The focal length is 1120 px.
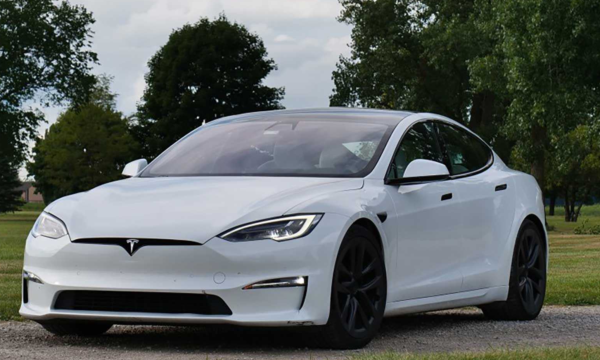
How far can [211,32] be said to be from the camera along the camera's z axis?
6765 centimetres

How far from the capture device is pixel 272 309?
6.70 metres

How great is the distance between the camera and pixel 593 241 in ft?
107

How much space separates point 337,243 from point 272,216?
45 cm

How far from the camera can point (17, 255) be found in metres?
21.3

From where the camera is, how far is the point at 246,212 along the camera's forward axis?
6744mm

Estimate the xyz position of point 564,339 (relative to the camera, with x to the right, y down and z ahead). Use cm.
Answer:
(188, 113, 801)

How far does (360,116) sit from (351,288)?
186cm

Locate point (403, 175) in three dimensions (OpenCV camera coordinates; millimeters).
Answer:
(725, -34, 7852)

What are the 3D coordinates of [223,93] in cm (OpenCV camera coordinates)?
(-453, -509, 6631)

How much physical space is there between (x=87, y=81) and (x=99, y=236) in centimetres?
5339

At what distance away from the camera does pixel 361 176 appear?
25.1ft

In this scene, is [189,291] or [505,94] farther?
[505,94]

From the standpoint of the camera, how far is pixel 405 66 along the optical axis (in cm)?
5091

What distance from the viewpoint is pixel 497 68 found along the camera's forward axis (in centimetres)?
4040

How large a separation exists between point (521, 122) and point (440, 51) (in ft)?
27.9

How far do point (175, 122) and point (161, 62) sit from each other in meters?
4.17

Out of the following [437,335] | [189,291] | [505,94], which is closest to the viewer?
[189,291]

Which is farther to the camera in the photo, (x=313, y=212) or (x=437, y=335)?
(x=437, y=335)

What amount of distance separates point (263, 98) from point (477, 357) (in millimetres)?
61353

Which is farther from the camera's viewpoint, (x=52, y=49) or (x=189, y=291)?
(x=52, y=49)

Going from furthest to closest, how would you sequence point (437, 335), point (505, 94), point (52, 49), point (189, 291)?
point (52, 49) > point (505, 94) > point (437, 335) > point (189, 291)
